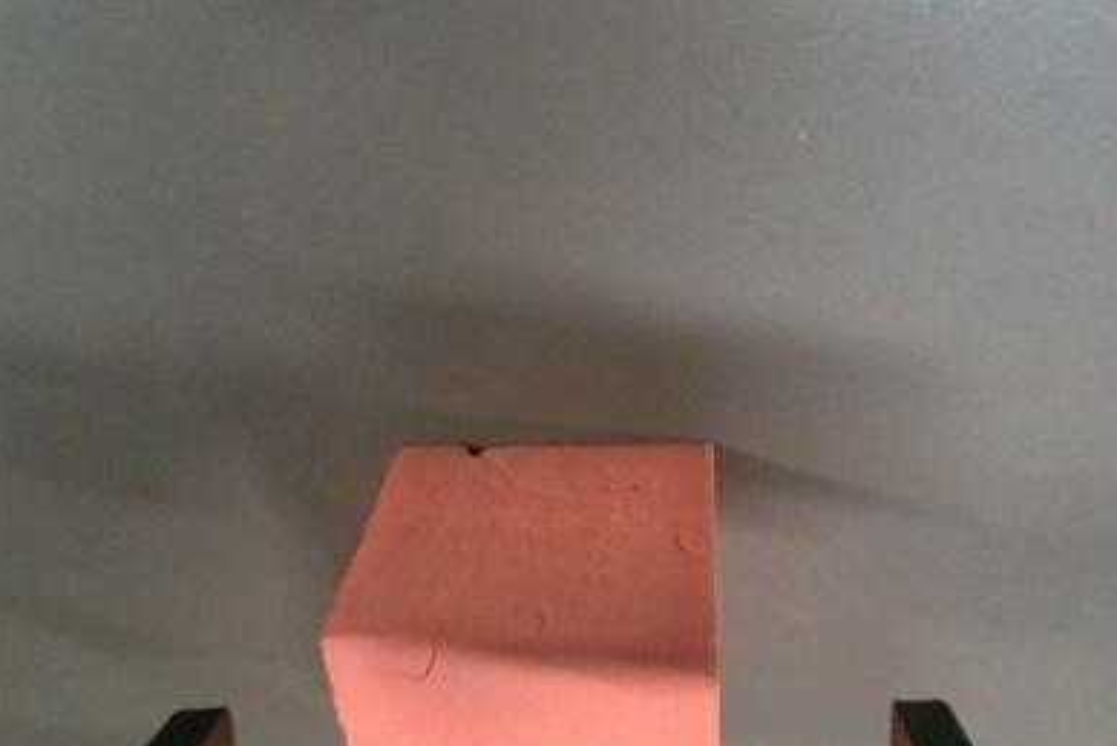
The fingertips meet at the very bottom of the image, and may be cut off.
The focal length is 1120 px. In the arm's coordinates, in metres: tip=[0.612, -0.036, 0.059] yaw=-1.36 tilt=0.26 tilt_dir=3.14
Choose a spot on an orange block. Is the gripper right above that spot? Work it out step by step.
Orange block: at (522, 629)
Going straight down, the gripper lands at: (567, 729)
Error right in the picture: about -0.006 m
Error up in the picture: about 0.016 m
Picture right, in the arm's axes = (cos(yaw), sin(yaw)) = (cos(-1.36), sin(-1.36)) = (0.209, -0.978)
Picture up, in the arm's axes = (-sin(yaw), cos(yaw)) = (0.978, 0.209)
Move = error right * picture right + error up * picture up = -0.006 * (0.209, -0.978) + 0.016 * (0.978, 0.209) = (0.014, 0.009) m
Target = tip + move = (0.612, -0.036) + (0.014, 0.009) = (0.626, -0.027) m
Distance to move = sqrt(0.014^2 + 0.009^2) = 0.017 m
Lined up (within 0.02 m)? 0.017 < 0.02, so yes
